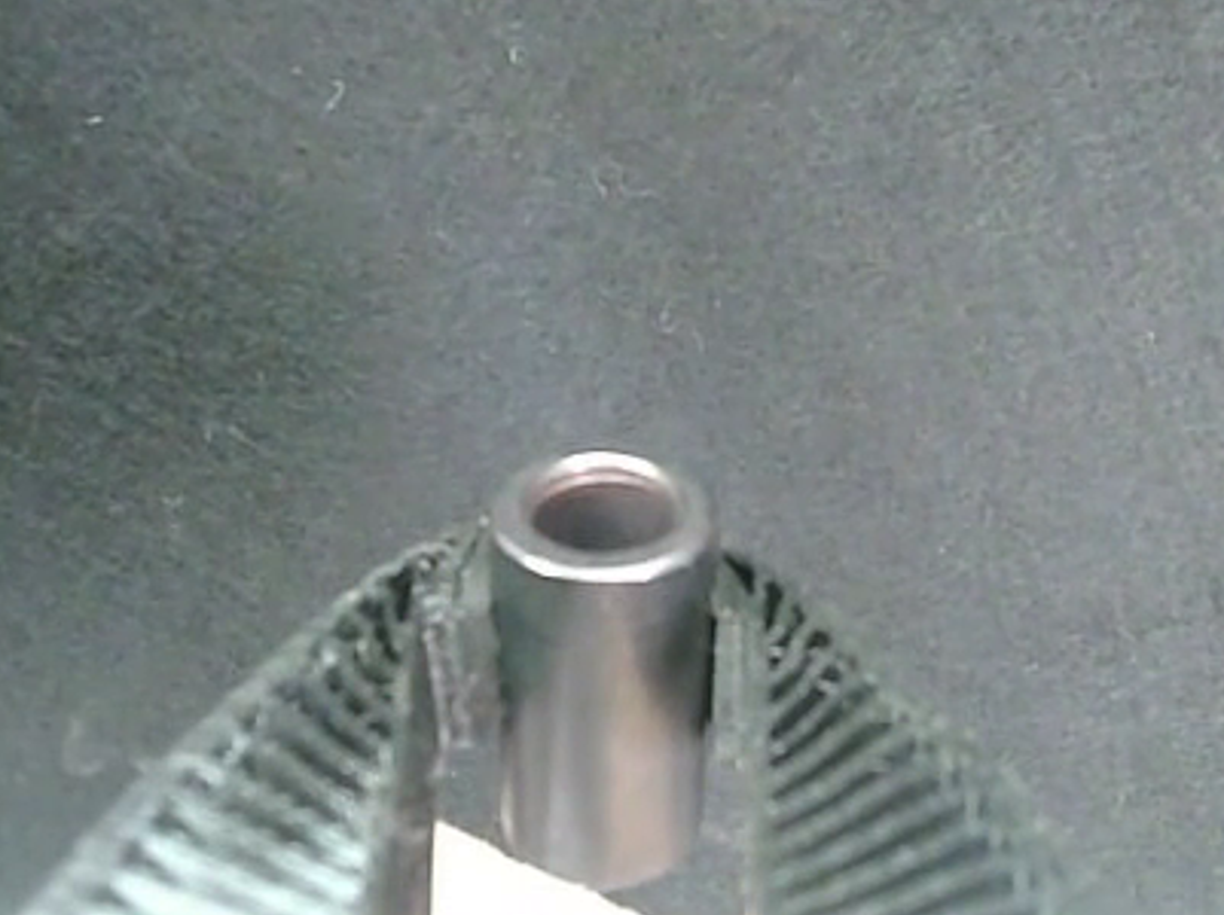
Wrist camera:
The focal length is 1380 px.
How long do you think the dark sleeve is, in cm? Tell me briefly.
=> About 4.2 cm.
Depth reading at the dark sleeve, in cm? Tell me briefly.
=> Depth: 11.8 cm.
Would a ruler show the dark sleeve as wider than 3 cm?
=> no
